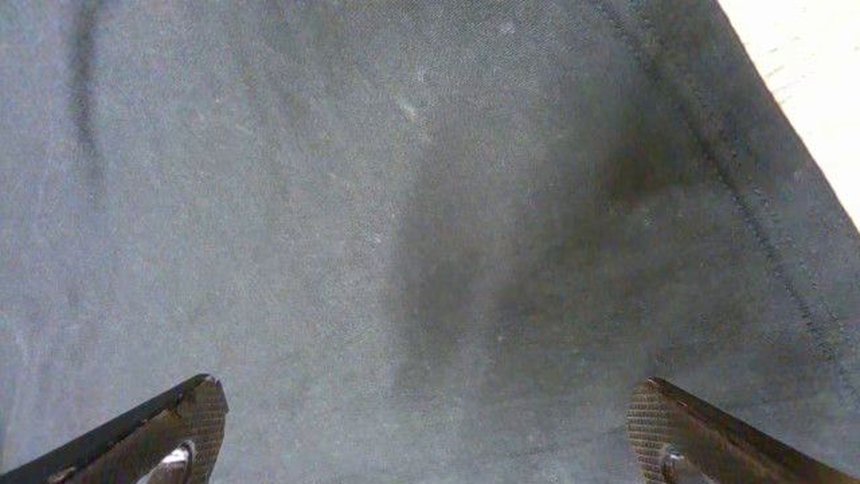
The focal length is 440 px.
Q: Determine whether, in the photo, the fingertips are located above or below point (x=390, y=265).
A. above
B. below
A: B.
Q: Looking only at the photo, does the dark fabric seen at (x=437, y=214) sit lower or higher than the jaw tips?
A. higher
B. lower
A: A.
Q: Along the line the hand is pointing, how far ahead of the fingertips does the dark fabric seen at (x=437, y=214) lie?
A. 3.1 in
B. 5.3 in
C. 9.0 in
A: A.
